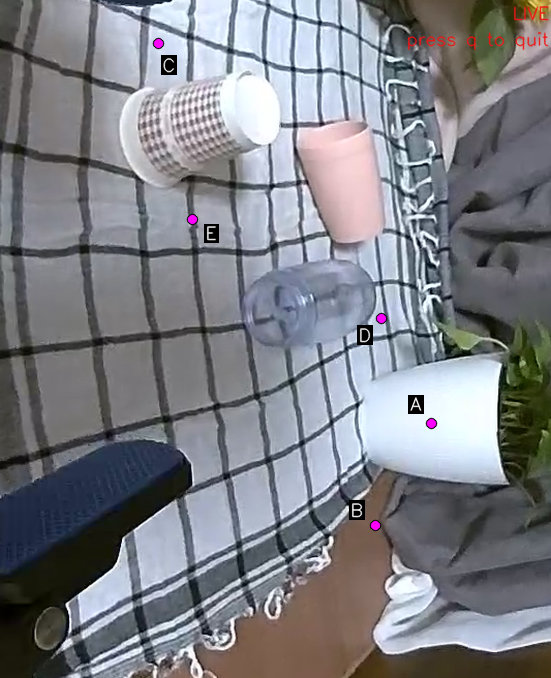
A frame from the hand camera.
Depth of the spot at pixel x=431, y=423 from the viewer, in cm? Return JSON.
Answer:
{"value_cm": 62.2}
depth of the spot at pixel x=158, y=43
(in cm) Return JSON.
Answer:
{"value_cm": 44.0}
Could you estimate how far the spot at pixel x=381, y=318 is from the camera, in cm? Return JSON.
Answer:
{"value_cm": 72.3}
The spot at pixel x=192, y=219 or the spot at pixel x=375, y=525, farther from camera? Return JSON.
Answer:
{"value": "spot at pixel x=375, y=525"}
